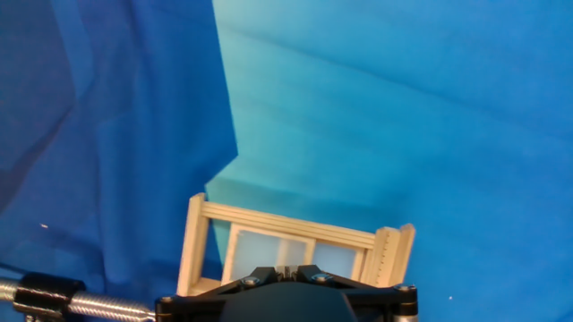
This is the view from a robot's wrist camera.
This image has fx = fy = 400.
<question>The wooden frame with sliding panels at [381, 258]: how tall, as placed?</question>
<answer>2.8 centimetres.</answer>
